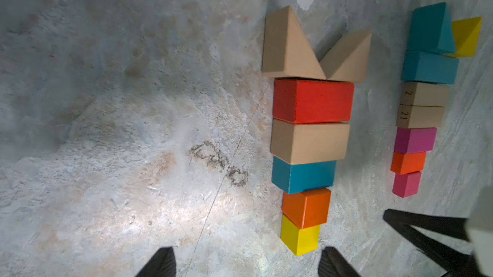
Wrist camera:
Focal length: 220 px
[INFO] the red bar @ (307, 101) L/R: Right
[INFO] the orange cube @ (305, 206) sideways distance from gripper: Right 5 centimeters
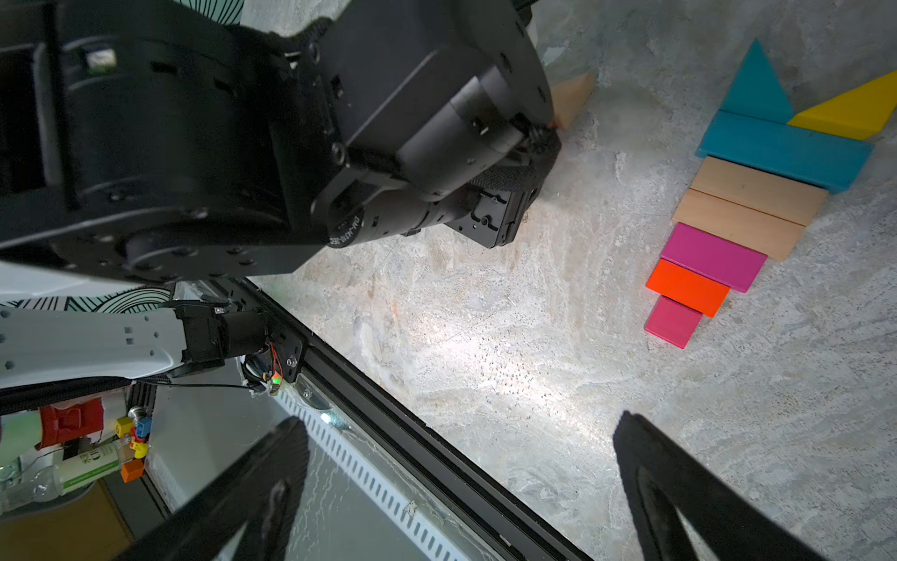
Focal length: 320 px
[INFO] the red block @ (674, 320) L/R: Right
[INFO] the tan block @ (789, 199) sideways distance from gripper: Right 23 centimeters
